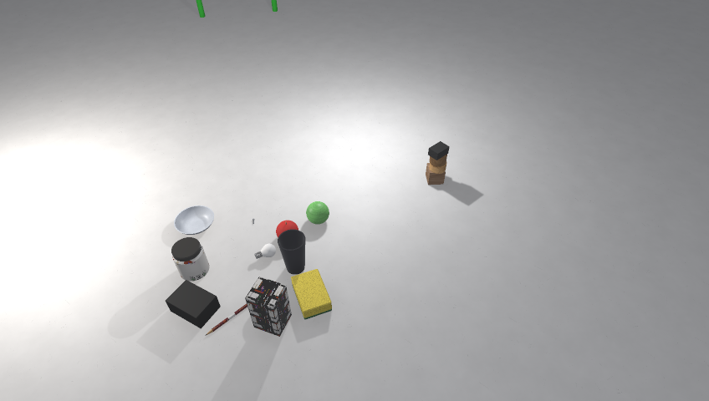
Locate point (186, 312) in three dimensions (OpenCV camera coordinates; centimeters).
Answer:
(-39.0, 26.2, 104.9)

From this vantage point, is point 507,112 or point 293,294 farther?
point 507,112

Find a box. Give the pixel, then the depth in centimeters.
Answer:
(193, 303), 106.7 centimeters

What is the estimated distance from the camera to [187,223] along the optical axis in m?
1.31

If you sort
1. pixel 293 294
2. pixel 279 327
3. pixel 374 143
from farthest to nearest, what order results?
1. pixel 374 143
2. pixel 293 294
3. pixel 279 327

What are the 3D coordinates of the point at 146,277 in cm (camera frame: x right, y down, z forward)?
(-54.4, 20.2, 117.9)

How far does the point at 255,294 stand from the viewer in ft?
3.26

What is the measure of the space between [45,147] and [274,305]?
1165 millimetres

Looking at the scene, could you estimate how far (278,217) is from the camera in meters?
1.33

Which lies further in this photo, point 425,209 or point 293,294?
point 425,209

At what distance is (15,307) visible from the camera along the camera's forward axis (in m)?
1.12

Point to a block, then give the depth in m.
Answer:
[438, 150], 1.346 m

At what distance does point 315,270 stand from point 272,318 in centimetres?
18.7

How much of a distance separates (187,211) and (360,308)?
1.957 ft

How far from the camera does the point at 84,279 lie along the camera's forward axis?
3.858 feet

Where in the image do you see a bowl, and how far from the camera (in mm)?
(194, 220), 1320 mm

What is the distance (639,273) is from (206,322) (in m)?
1.11

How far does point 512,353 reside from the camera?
1025 mm

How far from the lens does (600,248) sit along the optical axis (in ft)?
4.08

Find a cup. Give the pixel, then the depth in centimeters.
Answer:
(293,256), 111.8 centimeters

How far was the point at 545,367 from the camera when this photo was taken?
1.00m
